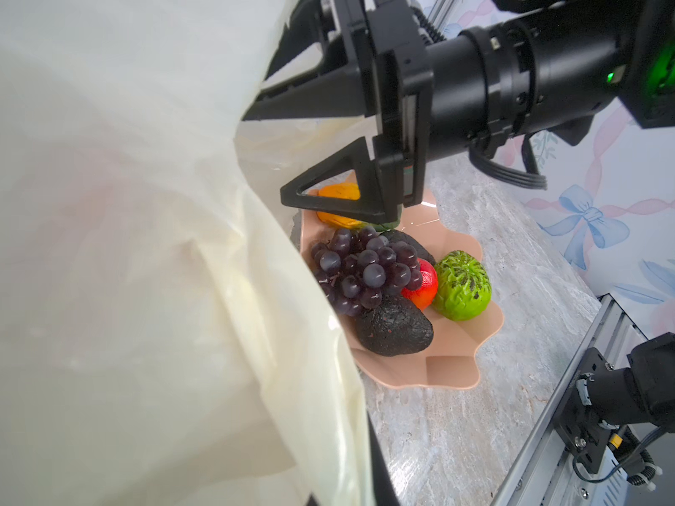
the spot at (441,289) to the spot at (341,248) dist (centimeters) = 12.7
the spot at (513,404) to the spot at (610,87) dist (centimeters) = 34.4
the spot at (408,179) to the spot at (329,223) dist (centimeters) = 14.8
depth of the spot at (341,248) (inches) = 10.0
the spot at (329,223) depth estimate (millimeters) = 294
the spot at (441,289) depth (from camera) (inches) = 11.9
